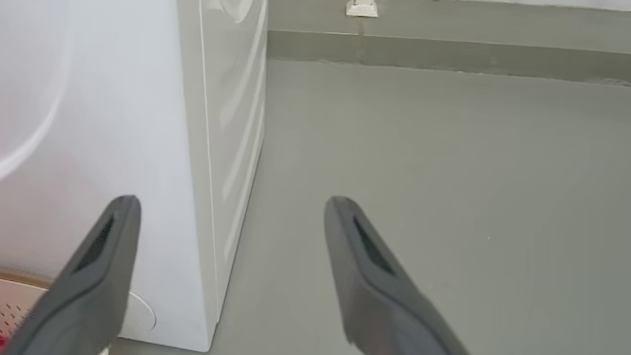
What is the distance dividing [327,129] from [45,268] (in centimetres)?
61.7

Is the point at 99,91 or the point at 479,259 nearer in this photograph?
the point at 99,91

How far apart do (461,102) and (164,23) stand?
2.892 ft

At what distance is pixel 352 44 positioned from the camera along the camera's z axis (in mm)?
1138

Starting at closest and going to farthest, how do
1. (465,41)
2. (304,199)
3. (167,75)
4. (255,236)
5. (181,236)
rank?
(167,75) < (181,236) < (255,236) < (304,199) < (465,41)

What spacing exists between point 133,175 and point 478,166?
689mm

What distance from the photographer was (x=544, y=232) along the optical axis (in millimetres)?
778

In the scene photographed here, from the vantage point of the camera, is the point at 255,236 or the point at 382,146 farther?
the point at 382,146

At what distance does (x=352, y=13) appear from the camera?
120.3 centimetres

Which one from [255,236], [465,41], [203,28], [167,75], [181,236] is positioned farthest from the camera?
[465,41]

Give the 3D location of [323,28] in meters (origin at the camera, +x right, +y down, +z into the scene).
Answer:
(0.016, -0.360, 1.149)

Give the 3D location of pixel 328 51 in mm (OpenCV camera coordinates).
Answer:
(27, -302, 1150)

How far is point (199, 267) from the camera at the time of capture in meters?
0.423

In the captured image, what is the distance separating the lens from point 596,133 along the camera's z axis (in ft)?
3.299

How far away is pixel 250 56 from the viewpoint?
23.61 inches

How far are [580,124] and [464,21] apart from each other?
374 mm

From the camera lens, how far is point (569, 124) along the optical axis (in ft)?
3.352

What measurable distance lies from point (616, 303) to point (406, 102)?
0.525 metres

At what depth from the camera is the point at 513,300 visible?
670mm

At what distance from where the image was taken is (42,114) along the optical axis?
0.331 meters

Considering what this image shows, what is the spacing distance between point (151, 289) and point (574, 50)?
1.055 meters

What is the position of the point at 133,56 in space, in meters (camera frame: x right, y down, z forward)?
(-0.118, -0.079, 0.288)

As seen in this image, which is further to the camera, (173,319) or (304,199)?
(304,199)
